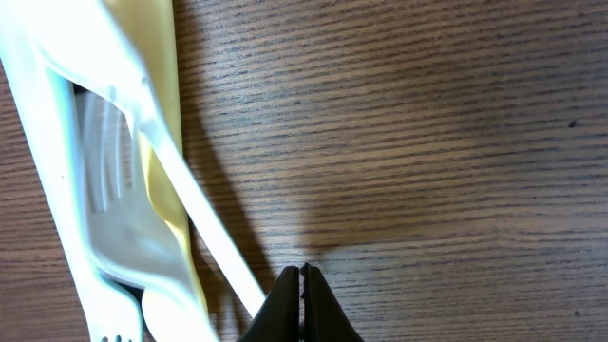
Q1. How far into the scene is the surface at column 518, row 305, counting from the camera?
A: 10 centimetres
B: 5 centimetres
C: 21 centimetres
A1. A

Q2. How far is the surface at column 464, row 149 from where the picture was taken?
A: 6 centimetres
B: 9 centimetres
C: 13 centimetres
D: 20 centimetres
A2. B

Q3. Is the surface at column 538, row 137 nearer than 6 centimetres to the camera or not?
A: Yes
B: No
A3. B

